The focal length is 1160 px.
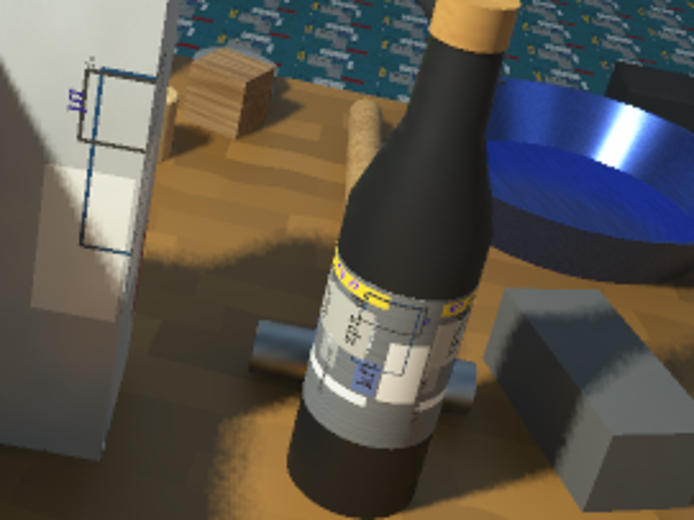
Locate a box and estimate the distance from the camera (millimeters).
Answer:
(65, 175), 437 millimeters

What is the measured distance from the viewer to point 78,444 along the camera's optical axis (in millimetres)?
504

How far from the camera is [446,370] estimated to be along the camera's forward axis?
49.2cm

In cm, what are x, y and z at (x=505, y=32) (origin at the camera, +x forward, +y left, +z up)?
(42.4, -5.8, 8.3)

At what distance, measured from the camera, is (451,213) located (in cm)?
44.7

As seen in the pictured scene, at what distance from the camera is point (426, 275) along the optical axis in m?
0.455

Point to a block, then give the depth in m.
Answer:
(229, 93), 0.798 m

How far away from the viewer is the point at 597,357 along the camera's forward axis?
1.918 feet

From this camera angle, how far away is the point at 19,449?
505mm

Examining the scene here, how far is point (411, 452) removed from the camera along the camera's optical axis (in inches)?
19.94

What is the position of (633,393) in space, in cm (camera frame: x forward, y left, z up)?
(56.5, -13.2, -6.1)

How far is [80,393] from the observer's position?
490mm
